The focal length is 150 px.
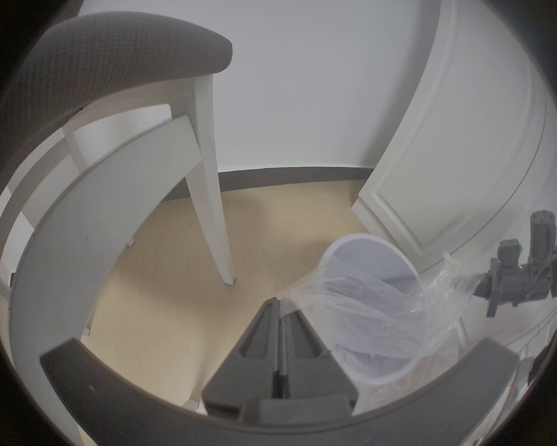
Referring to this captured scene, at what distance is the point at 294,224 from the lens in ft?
1.793

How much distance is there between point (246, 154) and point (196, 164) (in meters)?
0.440

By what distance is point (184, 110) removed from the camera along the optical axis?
0.251ft

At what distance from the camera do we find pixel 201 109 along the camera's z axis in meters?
0.084

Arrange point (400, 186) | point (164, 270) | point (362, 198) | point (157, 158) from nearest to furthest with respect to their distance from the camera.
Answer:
1. point (157, 158)
2. point (164, 270)
3. point (400, 186)
4. point (362, 198)

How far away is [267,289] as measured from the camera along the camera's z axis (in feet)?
1.259

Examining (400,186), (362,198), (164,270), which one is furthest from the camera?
(362,198)

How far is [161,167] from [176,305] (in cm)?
38.8

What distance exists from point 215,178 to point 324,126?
56.1 centimetres

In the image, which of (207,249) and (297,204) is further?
(297,204)

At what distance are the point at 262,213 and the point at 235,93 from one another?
404mm

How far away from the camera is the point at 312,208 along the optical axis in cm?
62.0

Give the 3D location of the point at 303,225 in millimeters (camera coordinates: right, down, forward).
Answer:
(95, 4, 553)

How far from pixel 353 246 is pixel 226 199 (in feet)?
1.592

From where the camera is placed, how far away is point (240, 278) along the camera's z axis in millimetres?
391

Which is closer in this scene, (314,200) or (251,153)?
(251,153)

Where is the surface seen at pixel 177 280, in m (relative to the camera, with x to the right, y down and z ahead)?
(-0.276, 0.154, 0.349)

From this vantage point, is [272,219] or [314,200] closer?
[272,219]

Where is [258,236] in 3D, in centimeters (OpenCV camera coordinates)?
(-6.6, 4.2, 48.6)

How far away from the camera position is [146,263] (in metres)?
0.350

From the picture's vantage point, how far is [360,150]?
675 mm

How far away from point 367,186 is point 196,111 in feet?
2.061

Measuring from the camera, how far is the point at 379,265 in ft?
0.860
